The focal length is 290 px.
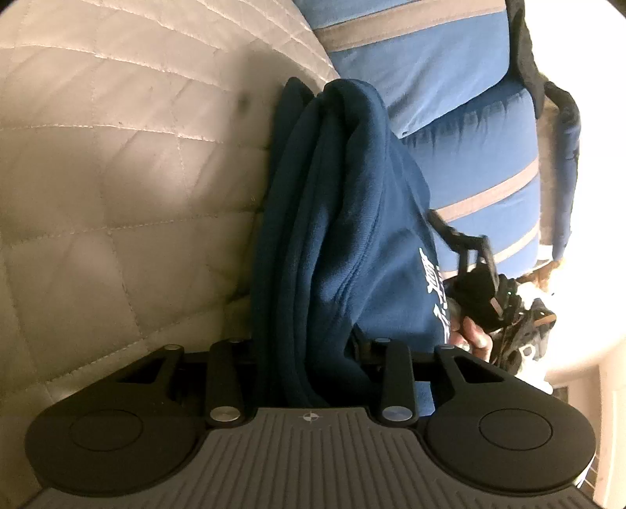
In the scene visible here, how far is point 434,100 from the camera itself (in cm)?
36.7

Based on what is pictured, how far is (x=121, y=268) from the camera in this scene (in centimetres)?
6.7

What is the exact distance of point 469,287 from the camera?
286 mm

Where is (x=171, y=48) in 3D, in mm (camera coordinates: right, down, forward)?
(-59, -90, 87)

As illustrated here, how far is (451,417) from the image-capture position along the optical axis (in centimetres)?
5.4

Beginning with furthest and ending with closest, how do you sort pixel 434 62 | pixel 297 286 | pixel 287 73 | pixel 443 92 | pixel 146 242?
pixel 443 92 > pixel 434 62 > pixel 287 73 > pixel 297 286 > pixel 146 242

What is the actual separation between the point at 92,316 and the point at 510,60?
0.633 m

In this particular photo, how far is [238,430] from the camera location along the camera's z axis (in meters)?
0.053

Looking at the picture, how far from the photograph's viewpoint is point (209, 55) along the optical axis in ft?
0.352

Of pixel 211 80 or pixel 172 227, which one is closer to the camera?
pixel 172 227

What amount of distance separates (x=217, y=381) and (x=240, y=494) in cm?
3.7

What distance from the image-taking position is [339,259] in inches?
4.28

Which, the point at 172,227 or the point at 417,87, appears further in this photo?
the point at 417,87

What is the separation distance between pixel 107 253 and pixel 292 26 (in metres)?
0.257

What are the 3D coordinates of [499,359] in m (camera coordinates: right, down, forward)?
(0.597, 0.312, 0.732)

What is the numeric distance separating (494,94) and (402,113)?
18.9cm

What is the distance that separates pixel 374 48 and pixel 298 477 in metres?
0.423

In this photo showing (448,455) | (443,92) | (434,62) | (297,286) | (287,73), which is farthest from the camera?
(443,92)

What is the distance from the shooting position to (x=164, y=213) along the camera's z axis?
0.083m

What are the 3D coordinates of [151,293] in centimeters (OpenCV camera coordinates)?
(-4.8, 1.0, 7.6)

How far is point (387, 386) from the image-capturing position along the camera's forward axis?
0.069m

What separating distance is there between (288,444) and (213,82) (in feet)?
0.455

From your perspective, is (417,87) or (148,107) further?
(417,87)
